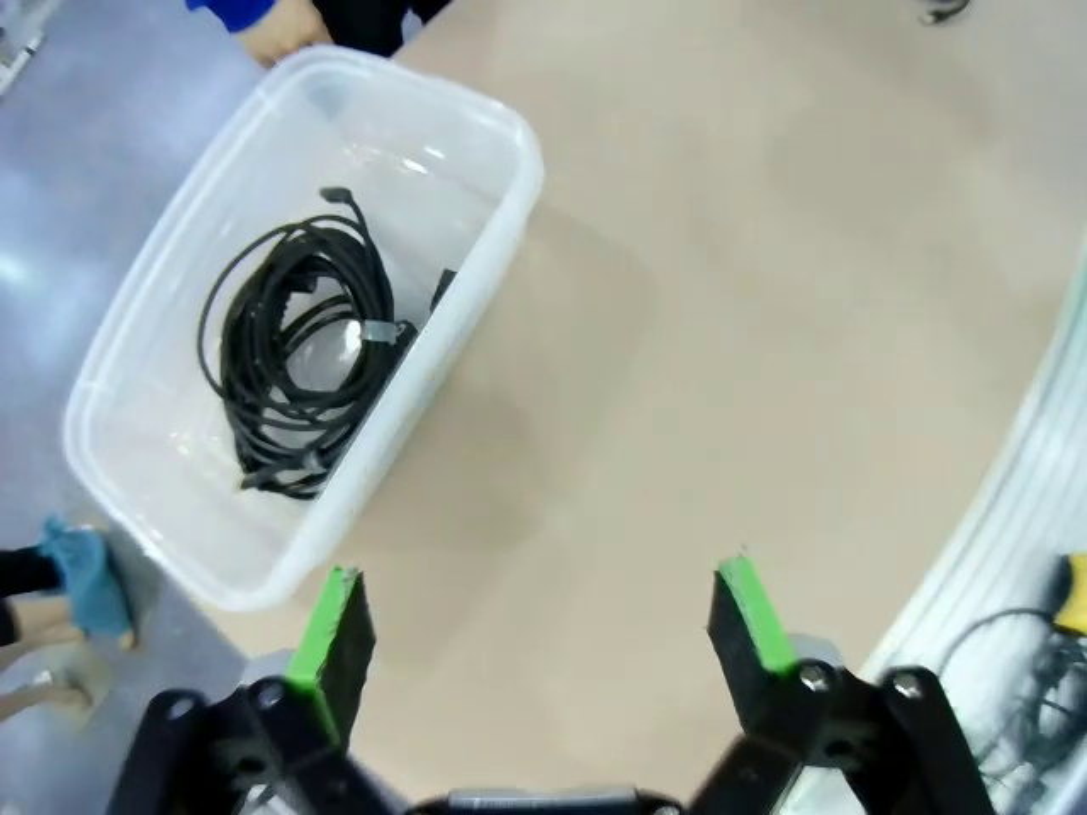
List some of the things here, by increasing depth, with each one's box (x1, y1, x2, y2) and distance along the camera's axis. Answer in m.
coiled black cable: [197, 188, 414, 499]; 0.420 m
clear plastic bin: [65, 48, 544, 611]; 0.423 m
clear plastic bin: [785, 239, 1087, 815]; 0.514 m
blue cloth: [36, 516, 132, 637]; 1.255 m

